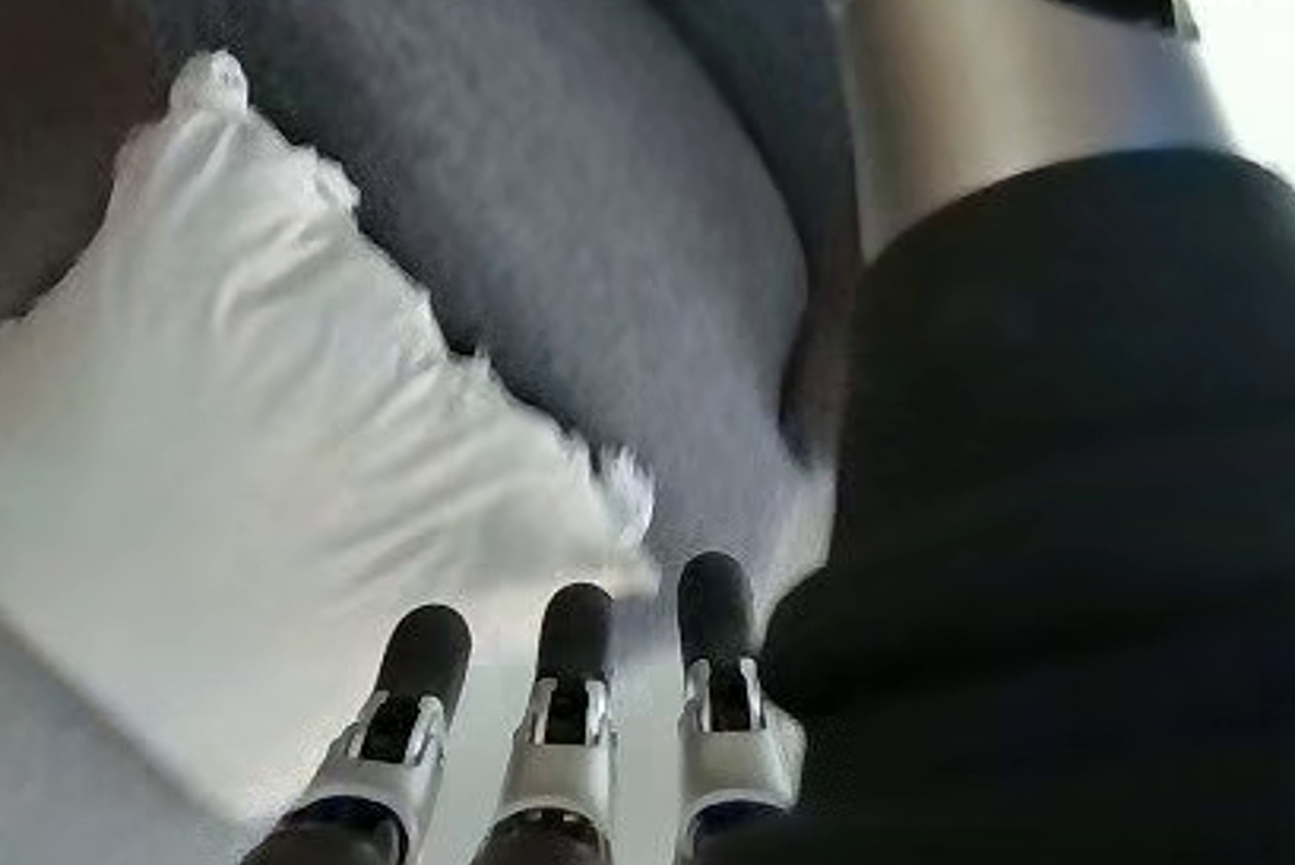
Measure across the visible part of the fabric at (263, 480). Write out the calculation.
Physical size ≈ 34.8 cm
Opposite edges: (66, 676), (431, 315)
Apparent size = √((431 - 66)² + (676 - 315)²) = 513 px
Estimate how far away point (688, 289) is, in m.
0.809
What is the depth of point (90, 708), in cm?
72.0
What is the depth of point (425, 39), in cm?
68.2
